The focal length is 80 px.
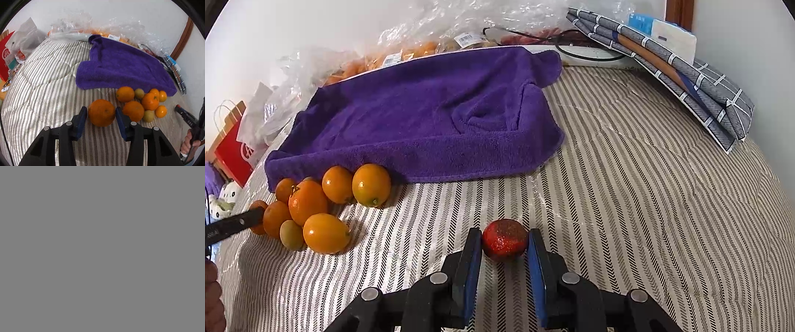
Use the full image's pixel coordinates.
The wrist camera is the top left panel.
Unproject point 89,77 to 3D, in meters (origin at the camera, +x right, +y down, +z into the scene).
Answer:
(-0.022, -0.020, 0.137)

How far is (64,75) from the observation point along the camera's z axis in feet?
0.51

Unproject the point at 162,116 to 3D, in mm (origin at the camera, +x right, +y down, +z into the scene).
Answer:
(147, 67, 137)

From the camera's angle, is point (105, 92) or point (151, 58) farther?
point (151, 58)

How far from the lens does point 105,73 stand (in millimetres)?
137

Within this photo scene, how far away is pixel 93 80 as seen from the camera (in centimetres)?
14.3

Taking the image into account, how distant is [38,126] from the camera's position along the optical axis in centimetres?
8.4

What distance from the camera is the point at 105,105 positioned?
0.366 ft

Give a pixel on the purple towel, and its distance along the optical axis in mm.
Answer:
(121, 67), 213 mm

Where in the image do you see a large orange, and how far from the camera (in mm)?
(101, 112), 104 mm

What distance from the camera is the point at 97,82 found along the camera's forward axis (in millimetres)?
148

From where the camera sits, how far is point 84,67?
0.13 m

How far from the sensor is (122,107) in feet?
0.48

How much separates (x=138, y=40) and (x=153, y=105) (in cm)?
39.1

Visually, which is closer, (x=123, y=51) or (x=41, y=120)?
(x=41, y=120)

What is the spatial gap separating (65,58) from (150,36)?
1.638ft

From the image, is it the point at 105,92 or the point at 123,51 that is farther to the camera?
the point at 123,51

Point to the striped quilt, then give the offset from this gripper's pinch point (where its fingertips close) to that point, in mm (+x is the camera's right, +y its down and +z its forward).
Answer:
[38,89], offset (-123, -33, -11)

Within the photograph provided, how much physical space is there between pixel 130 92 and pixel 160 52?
0.44 metres
